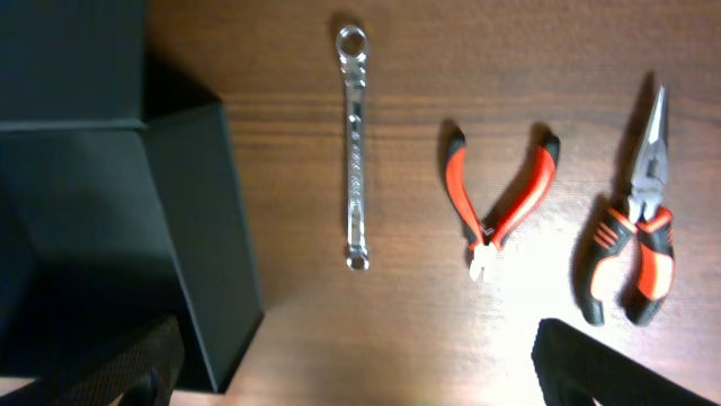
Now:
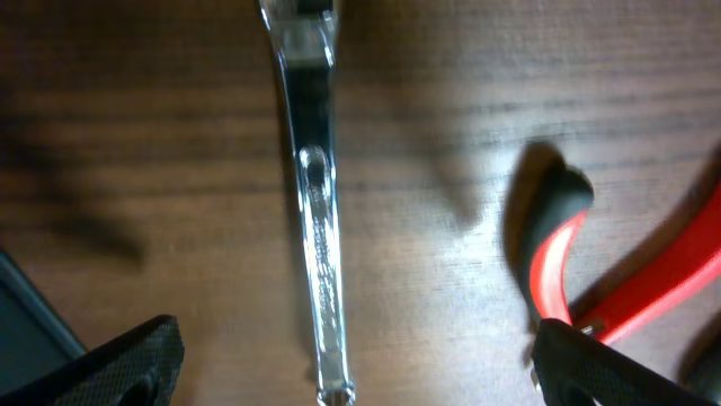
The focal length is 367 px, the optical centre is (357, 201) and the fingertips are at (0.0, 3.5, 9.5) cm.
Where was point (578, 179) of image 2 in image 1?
[460, 133]
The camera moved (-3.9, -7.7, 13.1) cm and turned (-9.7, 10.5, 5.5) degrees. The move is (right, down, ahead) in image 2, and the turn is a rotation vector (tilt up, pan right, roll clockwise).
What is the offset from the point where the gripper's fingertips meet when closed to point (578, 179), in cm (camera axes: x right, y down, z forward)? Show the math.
In image 1: (460, 133)
Lens distortion: small
Corrected for the turn = (460, 133) rotated by (9.7, -10.5, -5.5) degrees = (383, 63)
Parallax in x = 383 - 578 = -195 px
Pixels from centre = 383 - 357 = 26 px
Depth = (focal length * move right - pixels from centre * move ahead) / parallax = (367 * (-3.9) - 26 * 13.1) / (-195) = (-1431.3 - 340.6) / (-195) = -1771.9 / (-195) = 9.1 cm
Right of the camera = (x - centre x) * depth / focal length = (578 - 357) * 9.1 / 367 = 5.5 cm
Down from the camera = (y - centre y) * depth / focal length = (179 - 201) * 9.1 / 367 = -0.5 cm
From the fingertips = (right, down, depth) - fingertips = (5.5, -0.5, 9.1) - (0.0, 3.5, 9.5) = (5.5, -4.0, -0.4) cm
If I closed now, would that point be between the fingertips? no
